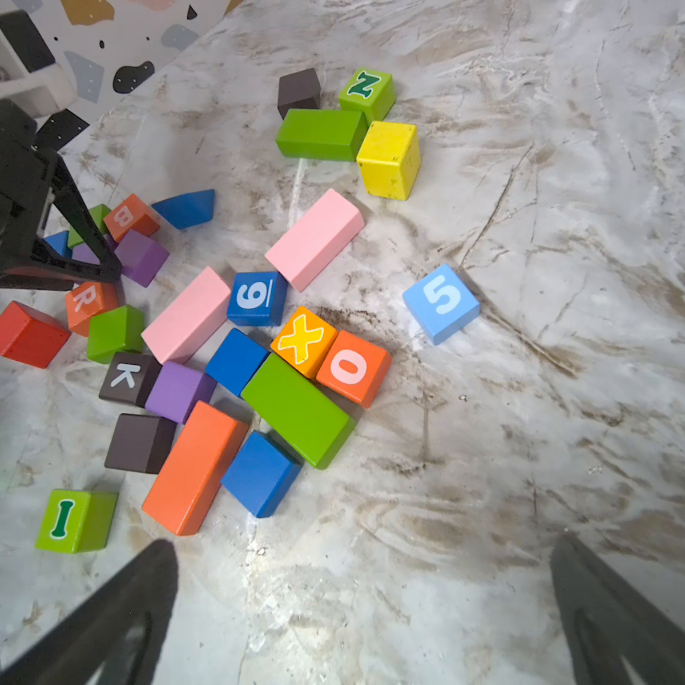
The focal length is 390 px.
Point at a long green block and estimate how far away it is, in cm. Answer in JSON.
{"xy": [287, 401], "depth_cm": 20.3}
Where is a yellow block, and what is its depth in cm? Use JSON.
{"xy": [390, 160], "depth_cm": 22.3}
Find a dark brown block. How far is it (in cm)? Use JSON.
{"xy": [142, 436], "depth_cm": 21.8}
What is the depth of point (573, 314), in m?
0.20
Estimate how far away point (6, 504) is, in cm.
24.4
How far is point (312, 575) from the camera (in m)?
0.19
